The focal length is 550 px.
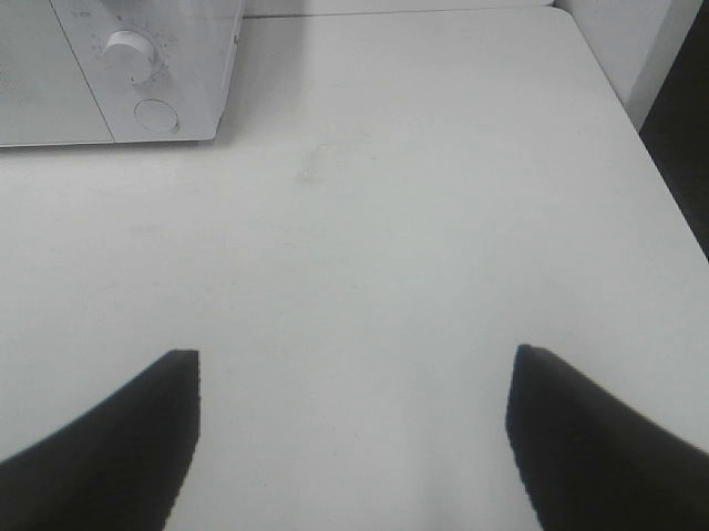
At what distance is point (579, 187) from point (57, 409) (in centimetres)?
44.5

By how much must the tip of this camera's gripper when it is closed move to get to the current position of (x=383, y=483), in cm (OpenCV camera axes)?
(1.8, 11.3, 21.5)

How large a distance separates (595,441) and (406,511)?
271 mm

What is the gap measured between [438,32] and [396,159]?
0.230 metres

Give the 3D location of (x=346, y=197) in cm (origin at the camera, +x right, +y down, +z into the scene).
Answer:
(-0.7, -4.2, 48.9)

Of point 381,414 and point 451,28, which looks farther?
point 451,28

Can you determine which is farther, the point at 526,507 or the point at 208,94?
the point at 208,94

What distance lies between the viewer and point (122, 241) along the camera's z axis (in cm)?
46.1

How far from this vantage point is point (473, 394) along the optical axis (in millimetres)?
370

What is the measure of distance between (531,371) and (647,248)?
39.6cm

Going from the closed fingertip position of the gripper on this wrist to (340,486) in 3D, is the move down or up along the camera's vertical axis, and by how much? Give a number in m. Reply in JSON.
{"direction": "down", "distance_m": 0.114}

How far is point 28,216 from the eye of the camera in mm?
481

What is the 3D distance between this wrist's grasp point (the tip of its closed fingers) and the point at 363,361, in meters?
0.271

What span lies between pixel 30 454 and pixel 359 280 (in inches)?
14.06

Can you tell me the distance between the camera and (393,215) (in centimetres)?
47.4

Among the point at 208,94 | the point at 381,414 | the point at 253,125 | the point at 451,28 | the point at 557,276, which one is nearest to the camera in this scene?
the point at 381,414

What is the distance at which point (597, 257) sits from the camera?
1.453 ft

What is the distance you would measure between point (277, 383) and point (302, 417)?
0.031m

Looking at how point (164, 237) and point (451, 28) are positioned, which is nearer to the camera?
point (164, 237)

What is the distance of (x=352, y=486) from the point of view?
33.5cm

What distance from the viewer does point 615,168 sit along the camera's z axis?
0.509 m

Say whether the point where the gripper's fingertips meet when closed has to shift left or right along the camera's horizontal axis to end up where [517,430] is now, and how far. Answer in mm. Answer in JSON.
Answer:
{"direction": "right", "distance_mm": 34}

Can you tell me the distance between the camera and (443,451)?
1.138ft

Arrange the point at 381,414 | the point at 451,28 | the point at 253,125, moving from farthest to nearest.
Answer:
the point at 451,28
the point at 253,125
the point at 381,414

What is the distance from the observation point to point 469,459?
1.128 ft

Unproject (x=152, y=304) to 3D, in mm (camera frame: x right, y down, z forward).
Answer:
(-153, 45, 421)

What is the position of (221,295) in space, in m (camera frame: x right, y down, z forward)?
(-0.102, 0.039, 0.425)
